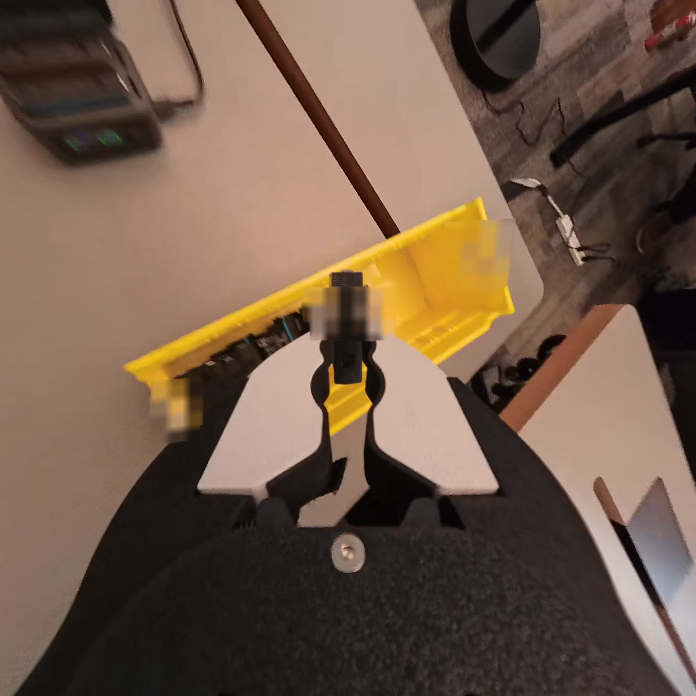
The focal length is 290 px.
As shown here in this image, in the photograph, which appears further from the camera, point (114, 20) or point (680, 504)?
point (680, 504)

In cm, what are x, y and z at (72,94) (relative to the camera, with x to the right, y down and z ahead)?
(-16.7, -15.3, 17.7)

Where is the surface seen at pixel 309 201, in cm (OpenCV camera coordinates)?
(-3.9, -14.6, 28.9)

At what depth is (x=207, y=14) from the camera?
0.800 feet

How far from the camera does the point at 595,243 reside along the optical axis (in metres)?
1.49

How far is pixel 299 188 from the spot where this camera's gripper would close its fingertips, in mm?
209

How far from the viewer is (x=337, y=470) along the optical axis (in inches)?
12.57

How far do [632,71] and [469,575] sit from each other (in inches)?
95.82

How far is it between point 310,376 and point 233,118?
0.28m

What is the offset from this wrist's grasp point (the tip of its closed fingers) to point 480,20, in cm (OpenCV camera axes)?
(46.8, -114.6, 88.7)

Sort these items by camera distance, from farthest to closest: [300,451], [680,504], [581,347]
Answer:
[680,504]
[581,347]
[300,451]

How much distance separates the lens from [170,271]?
0.25m

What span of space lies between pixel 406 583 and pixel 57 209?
321mm

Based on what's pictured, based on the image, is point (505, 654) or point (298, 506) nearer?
point (505, 654)

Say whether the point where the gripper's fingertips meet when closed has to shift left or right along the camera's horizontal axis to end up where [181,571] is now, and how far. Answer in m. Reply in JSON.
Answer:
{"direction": "left", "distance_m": 0.027}

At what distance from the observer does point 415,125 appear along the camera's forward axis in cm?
32.4

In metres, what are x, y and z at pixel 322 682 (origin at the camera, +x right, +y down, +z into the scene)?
(-0.003, 0.043, 0.037)

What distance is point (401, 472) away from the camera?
6.7cm

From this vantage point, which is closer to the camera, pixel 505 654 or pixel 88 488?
pixel 505 654

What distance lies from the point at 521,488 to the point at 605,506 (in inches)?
19.40

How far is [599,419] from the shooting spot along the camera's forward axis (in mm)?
349

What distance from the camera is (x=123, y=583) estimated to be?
4.9 centimetres

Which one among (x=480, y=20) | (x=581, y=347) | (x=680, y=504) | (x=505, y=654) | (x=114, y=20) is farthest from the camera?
(x=480, y=20)

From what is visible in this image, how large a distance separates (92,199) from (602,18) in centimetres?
224.8

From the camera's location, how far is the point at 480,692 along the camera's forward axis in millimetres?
37

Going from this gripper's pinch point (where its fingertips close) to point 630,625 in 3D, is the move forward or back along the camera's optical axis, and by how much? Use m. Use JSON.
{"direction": "back", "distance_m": 0.099}

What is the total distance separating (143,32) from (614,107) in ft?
6.76
